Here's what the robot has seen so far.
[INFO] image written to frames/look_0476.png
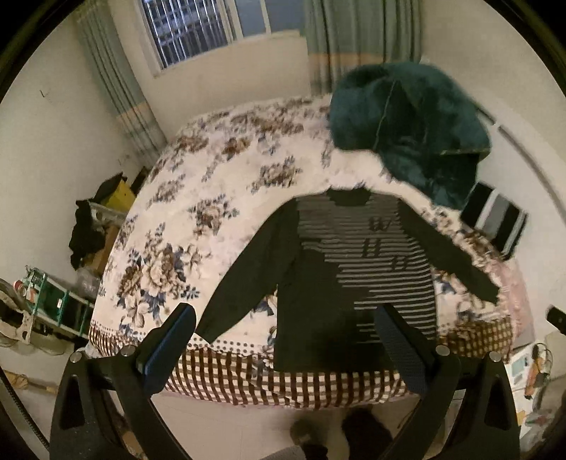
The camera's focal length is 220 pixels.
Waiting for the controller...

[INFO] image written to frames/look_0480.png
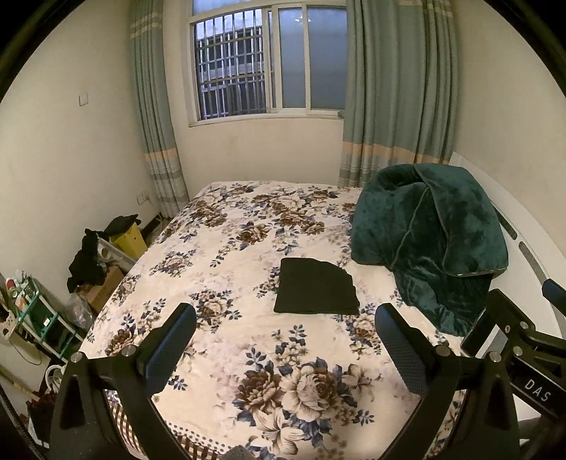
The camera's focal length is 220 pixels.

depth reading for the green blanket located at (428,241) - 754 mm
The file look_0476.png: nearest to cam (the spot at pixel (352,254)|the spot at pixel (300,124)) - the spot at pixel (352,254)
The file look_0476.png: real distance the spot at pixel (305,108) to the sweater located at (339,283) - 1028 mm
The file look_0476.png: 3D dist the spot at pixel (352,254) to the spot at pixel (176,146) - 1190 mm
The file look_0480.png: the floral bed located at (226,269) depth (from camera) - 883 mm
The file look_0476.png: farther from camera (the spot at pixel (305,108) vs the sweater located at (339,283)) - the spot at pixel (305,108)
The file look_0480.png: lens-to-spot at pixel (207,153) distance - 1772 mm
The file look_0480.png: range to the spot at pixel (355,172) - 1417 mm
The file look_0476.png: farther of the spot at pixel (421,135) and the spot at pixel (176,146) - the spot at pixel (176,146)
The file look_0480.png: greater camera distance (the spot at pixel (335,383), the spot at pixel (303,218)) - the spot at pixel (303,218)
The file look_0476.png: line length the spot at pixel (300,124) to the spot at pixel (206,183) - 574 mm
